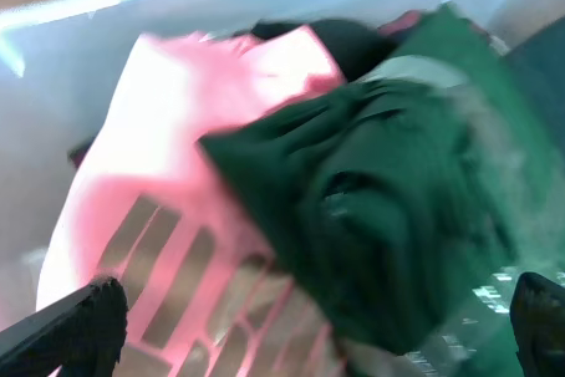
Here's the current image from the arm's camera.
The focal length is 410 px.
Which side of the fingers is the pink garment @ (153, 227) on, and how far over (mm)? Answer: 57 mm left to line up with the pink garment @ (153, 227).
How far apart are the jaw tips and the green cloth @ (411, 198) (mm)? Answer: About 53 mm straight-line.
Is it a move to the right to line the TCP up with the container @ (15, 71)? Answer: No.
